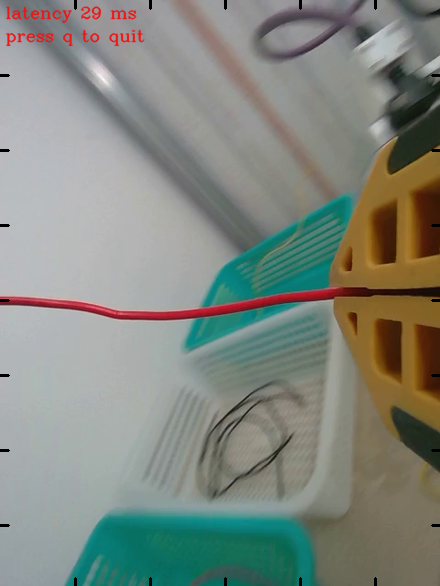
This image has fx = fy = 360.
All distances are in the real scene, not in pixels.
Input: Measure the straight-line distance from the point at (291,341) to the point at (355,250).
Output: around 45.0 cm
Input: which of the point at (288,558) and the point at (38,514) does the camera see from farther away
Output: the point at (38,514)
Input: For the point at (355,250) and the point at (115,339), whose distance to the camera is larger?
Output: the point at (115,339)
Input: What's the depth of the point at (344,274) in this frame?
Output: around 8.3 cm
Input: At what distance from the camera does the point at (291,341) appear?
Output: around 51.4 cm
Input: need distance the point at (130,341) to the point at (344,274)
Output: around 69.6 cm
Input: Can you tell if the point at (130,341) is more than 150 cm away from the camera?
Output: nope
